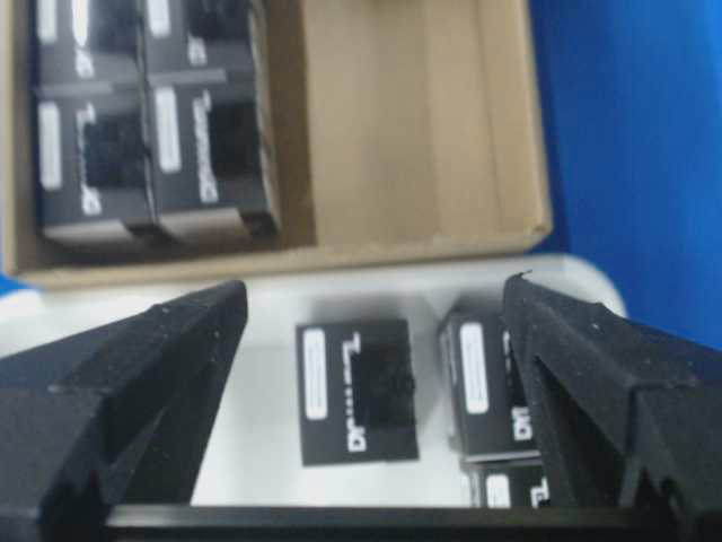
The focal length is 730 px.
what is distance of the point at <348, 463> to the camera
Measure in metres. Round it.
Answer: Approximately 0.29 metres
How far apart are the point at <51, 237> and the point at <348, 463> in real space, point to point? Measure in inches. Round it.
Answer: Approximately 6 inches
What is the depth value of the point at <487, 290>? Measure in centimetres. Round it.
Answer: Approximately 33 centimetres
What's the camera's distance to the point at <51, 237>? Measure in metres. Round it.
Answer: Approximately 0.31 metres
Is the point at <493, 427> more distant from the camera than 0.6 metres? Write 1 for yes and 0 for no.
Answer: 0
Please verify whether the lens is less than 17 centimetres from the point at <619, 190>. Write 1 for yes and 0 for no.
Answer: 0
